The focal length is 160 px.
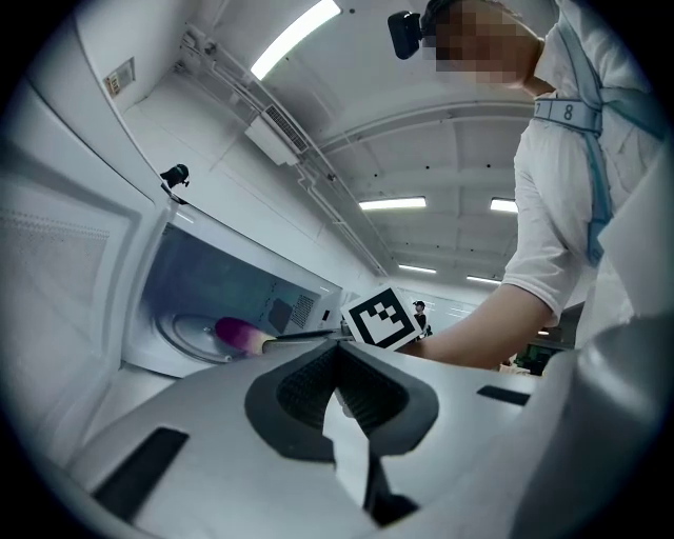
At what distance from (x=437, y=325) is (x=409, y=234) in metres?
3.095

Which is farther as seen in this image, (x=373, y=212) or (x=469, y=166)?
(x=373, y=212)

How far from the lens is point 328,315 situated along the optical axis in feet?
1.069

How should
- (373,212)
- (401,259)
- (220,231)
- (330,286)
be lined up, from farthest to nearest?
(401,259)
(373,212)
(330,286)
(220,231)

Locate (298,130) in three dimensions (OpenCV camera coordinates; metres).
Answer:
(-0.546, -1.970, 1.839)

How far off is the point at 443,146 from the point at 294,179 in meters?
2.748

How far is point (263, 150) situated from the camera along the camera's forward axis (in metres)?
2.158

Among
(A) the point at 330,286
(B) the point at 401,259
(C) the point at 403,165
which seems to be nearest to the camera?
(A) the point at 330,286

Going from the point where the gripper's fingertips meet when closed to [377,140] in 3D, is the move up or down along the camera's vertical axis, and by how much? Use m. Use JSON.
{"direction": "up", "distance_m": 2.122}

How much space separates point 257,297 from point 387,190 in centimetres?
353.3

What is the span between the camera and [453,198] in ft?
8.590

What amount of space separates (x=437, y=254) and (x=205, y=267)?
5.487 m

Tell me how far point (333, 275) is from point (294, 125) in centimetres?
342.9

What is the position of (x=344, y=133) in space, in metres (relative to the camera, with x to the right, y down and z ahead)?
(0.127, -2.024, 1.988)

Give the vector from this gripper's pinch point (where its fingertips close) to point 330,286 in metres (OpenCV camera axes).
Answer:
(-0.021, -0.012, 0.214)

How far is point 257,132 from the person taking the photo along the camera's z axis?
1804 millimetres

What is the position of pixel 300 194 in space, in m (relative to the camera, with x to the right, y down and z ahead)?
(-0.759, -1.538, 3.156)

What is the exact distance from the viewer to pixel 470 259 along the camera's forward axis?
12.907 feet

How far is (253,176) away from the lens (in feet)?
7.653

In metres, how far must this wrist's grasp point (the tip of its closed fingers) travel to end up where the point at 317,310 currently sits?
0.210

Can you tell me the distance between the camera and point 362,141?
6.806ft

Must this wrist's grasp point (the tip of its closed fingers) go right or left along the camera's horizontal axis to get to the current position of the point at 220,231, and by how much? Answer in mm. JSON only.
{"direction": "left", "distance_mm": 164}

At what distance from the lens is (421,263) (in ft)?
17.661

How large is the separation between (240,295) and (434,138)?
9.640 ft

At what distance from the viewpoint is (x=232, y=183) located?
2.104 metres

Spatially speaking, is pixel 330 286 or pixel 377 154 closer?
pixel 330 286

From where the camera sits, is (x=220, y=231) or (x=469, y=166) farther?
(x=469, y=166)
